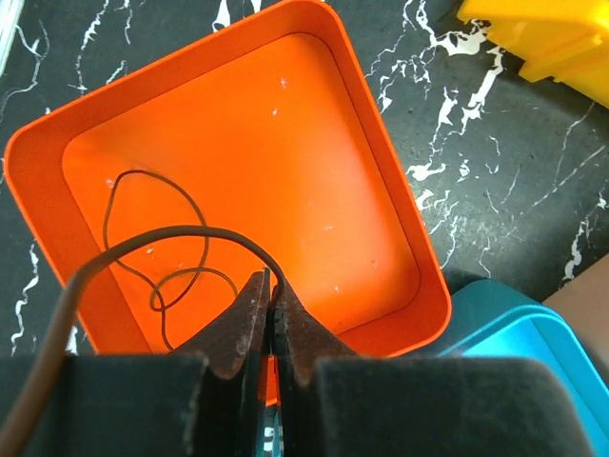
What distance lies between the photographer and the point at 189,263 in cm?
25.9

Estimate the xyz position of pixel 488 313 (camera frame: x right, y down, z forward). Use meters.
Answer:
(0.099, 0.046, 0.227)

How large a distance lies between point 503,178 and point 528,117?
0.038 meters

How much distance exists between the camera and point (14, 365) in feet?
0.105

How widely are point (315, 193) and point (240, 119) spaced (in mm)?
64

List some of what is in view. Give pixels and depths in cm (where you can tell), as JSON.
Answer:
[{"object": "brown cable", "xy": [165, 229]}, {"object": "yellow bin", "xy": [584, 57], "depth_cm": 20.2}, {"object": "orange tray", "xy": [355, 123], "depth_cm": 25.1}]

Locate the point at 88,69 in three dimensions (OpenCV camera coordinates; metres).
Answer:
(-0.133, -0.098, 0.244)

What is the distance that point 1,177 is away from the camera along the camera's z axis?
0.252 meters

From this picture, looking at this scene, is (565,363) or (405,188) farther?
(565,363)

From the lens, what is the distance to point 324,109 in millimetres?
249

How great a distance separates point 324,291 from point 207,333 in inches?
7.07

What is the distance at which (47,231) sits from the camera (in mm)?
208

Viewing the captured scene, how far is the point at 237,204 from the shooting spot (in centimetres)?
25.5

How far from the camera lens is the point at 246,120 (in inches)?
9.75

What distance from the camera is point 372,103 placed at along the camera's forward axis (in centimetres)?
19.9

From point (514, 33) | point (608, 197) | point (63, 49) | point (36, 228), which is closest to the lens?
point (36, 228)

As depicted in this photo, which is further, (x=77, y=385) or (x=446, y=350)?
(x=446, y=350)
